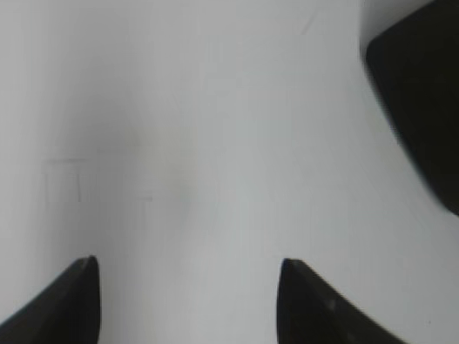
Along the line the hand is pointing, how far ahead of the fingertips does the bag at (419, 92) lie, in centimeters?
22.4
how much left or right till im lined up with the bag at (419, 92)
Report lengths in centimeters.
right by 17.4
